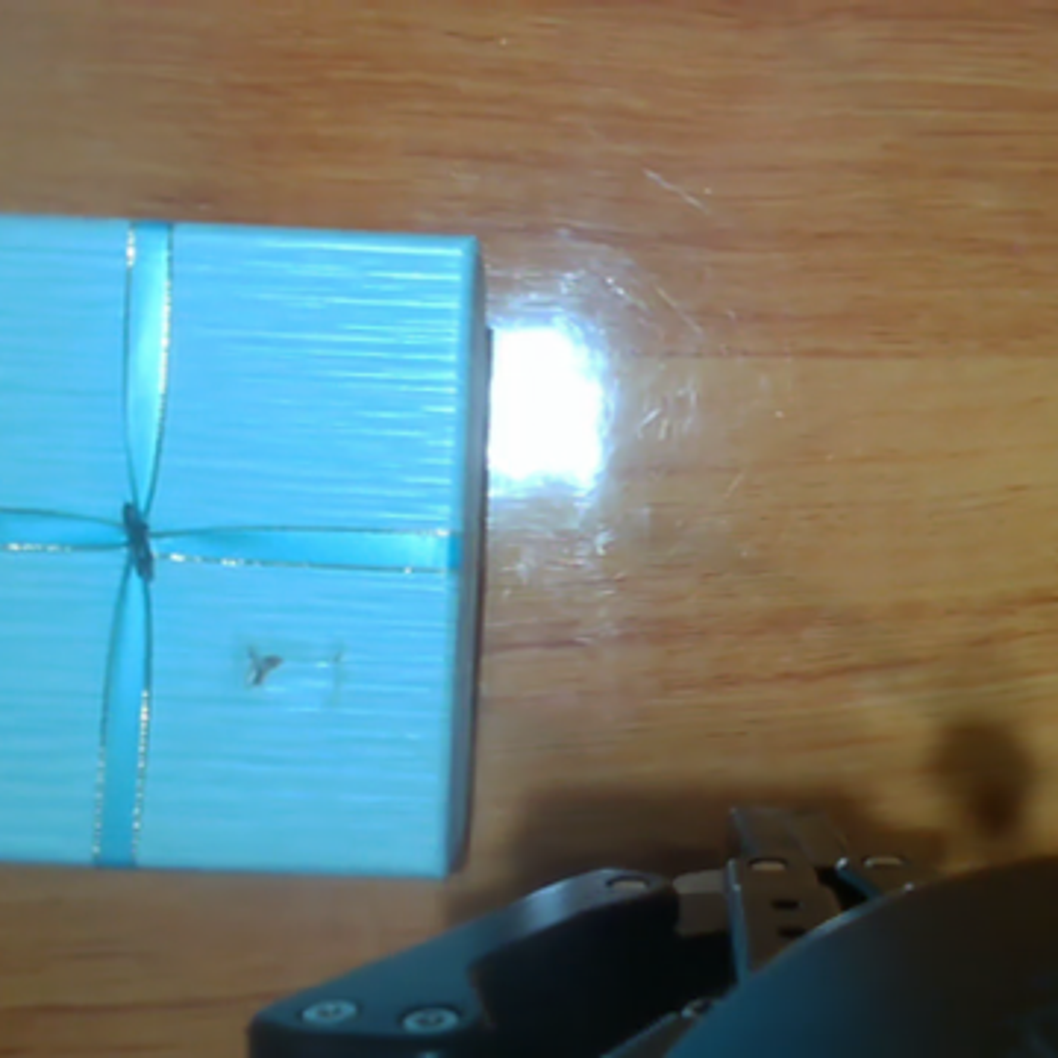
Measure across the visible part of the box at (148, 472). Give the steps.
Real size: about 14.8 cm
Edge pixels: (129, 866), (161, 224)
Size in the image = sqrt((161 - 129)^2 + (866 - 224)^2) = 643 px
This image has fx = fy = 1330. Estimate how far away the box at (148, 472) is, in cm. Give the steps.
Depth = focal length * real size / size in the image = 1330 * 14.8 / 643 = 30.6 cm
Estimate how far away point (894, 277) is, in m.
0.387
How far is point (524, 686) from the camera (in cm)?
38.3
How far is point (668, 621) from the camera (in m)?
0.384
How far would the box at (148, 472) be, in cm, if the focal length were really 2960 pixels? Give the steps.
Depth = focal length * real size / size in the image = 2960 * 14.8 / 643 = 68.1 cm
